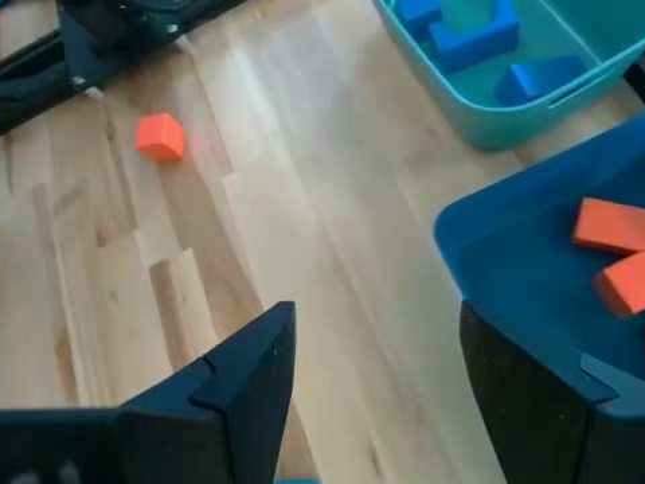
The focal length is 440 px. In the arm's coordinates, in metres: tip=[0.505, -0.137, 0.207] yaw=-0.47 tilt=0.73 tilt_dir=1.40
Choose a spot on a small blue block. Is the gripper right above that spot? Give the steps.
Small blue block: pixel (535, 78)
Spot straight below the gripper: (435, 366)
Gap right in the image: about 0.086 m
Gap up in the image: about 0.196 m
Image right, in the arm's axes = (cos(yaw), sin(yaw)) = (cos(-0.47), sin(-0.47)) = (0.892, -0.453)
Image up, in the arm's axes = (-sin(yaw), cos(yaw)) = (0.453, 0.892)
Move = gap right * image right + gap up * image up = 0.086 * (0.892, -0.453) + 0.196 * (0.453, 0.892) = (0.165, 0.136) m
Goal = tip + move = (0.505, -0.137) + (0.165, 0.136) = (0.670, -0.001) m
Length of the move = sqrt(0.165^2 + 0.136^2) = 0.214 m
Lined up (within 0.02 m)? 0.214 >= 0.02, so no
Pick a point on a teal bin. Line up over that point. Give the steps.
Teal bin: pixel (604, 31)
Spot straight below the gripper: (435, 366)
Gap right in the image: about 0.136 m
Gap up in the image: about 0.229 m
Image right, in the arm's axes = (cos(yaw), sin(yaw)) = (cos(-0.47), sin(-0.47)) = (0.892, -0.453)
Image up, in the arm's axes = (-sin(yaw), cos(yaw)) = (0.453, 0.892)
Move = gap right * image right + gap up * image up = 0.136 * (0.892, -0.453) + 0.229 * (0.453, 0.892) = (0.225, 0.143) m
Goal = tip + move = (0.505, -0.137) + (0.225, 0.143) = (0.730, 0.006) m
Length of the move = sqrt(0.225^2 + 0.143^2) = 0.267 m
Lined up before moving (within 0.02 m)? 0.267 >= 0.02, so no
